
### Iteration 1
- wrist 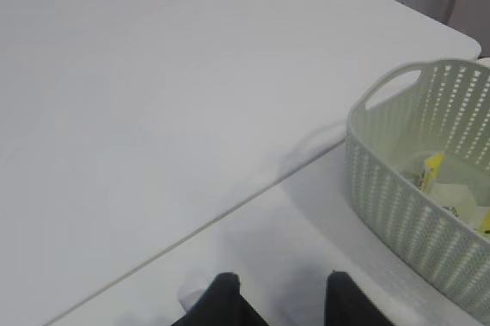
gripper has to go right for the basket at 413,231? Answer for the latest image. yes

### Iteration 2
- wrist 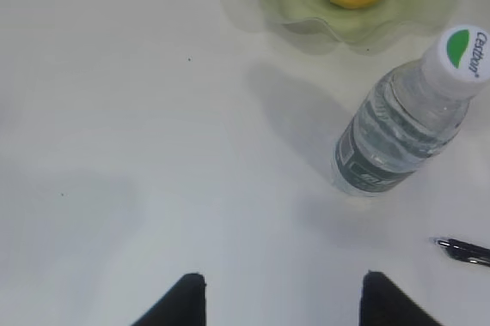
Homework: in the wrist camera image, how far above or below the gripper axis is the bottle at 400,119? Just 2.5 cm up.
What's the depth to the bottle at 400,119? The depth is 24.0 cm.
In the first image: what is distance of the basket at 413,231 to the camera Around 29.5 cm.
